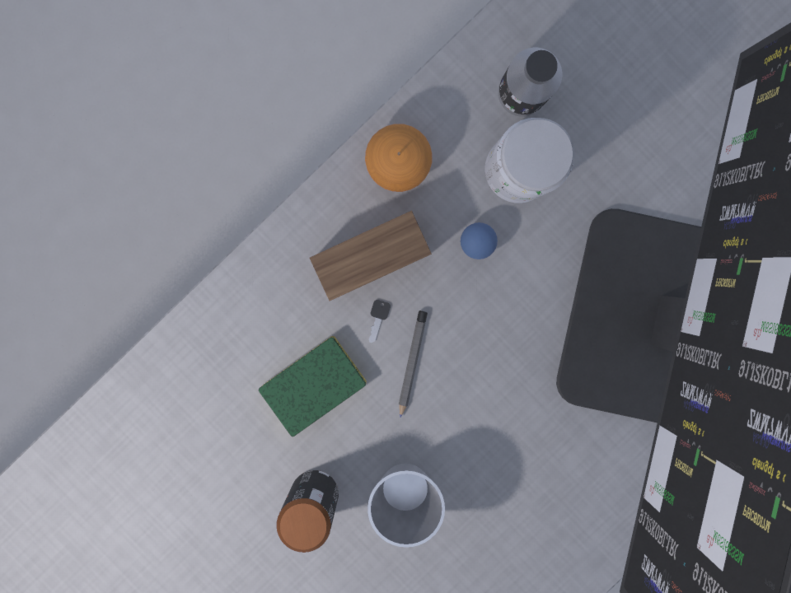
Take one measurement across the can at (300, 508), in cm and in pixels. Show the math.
True size ≈ 4.9 cm
Endpoints: (283, 504), (332, 517)
Apparent size = √((332 − 283)² + (517 − 504)²) = 51 px
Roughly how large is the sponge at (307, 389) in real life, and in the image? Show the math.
True size ≈ 10.1 cm
Endpoints: (274, 413), (350, 359)
Apparent size = √((350 − 274)² + (413 − 359)²) = 93 px
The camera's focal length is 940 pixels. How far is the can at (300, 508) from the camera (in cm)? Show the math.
Depth = focal length × true size / apparent size = 940 × 4.9 / 51 = 90.3 cm
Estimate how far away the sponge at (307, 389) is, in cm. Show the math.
Depth = focal length × true size / apparent size = 940 × 10.1 / 93 = 102.1 cm
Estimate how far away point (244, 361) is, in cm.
103.9
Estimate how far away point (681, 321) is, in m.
0.91
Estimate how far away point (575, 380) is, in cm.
103.0
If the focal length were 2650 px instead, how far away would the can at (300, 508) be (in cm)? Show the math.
Depth = focal length × true size / apparent size = 2650 × 4.9 / 51 = 254.6 cm
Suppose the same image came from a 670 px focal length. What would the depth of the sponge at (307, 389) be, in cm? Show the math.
Depth = focal length × true size / apparent size = 670 × 10.1 / 93 = 72.8 cm
